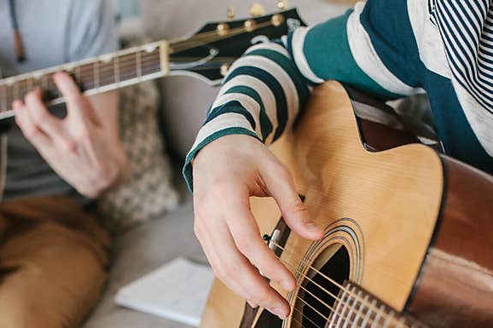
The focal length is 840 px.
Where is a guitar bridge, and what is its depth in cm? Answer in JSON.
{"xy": [278, 251], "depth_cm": 86.4}
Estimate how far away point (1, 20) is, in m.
1.324
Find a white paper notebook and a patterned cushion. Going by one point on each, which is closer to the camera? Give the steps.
White paper notebook: pixel (171, 291), depth ≈ 121.5 cm
Patterned cushion: pixel (142, 162), depth ≈ 145.5 cm
Comparison: 121.5 < 145.5
Closer: white paper notebook
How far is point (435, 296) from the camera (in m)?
0.662
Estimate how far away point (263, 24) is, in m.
1.079
